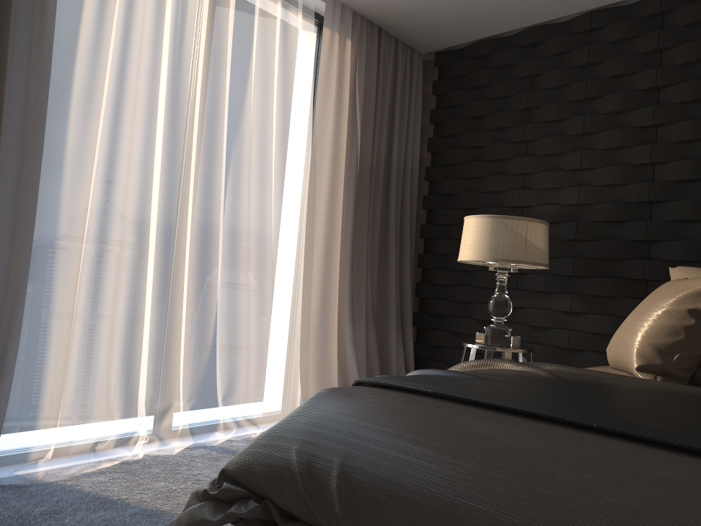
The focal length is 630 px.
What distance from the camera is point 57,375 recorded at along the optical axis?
8.72 feet

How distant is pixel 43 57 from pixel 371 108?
1.93m

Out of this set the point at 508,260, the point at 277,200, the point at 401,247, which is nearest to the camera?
the point at 508,260

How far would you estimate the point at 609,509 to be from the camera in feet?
3.18

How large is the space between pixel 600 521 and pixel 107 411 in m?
2.38

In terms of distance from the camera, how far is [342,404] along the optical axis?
160cm

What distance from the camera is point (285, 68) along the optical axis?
3.53 m

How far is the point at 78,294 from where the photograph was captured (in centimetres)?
278

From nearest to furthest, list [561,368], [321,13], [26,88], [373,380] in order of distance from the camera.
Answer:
[373,380]
[561,368]
[26,88]
[321,13]

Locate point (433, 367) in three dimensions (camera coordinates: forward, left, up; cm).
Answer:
(409, -54, -68)

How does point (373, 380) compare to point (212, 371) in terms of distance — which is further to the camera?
point (212, 371)

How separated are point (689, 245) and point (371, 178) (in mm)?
1922

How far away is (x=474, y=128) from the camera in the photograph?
13.3ft

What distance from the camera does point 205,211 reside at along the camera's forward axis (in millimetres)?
3185

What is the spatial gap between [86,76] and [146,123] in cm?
30

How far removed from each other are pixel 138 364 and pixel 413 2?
244cm

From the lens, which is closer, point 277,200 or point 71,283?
point 71,283

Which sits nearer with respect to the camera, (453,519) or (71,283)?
(453,519)

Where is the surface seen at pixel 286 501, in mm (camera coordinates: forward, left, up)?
(1498, 145, -549)

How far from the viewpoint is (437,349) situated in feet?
13.5

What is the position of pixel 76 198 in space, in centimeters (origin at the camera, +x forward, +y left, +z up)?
(268, 109, 26)

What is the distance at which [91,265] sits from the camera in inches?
111

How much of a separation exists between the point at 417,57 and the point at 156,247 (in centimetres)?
232
